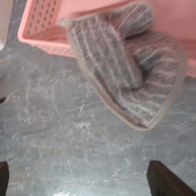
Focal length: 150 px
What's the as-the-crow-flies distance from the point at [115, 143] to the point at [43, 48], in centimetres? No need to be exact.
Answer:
22 centimetres
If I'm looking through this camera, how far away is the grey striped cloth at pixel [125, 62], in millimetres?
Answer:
184 millimetres
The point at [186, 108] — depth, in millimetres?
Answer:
251 millimetres
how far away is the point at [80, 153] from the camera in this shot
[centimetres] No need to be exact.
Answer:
28 centimetres
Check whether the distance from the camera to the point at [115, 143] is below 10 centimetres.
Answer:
no
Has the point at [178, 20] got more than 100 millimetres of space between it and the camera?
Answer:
yes
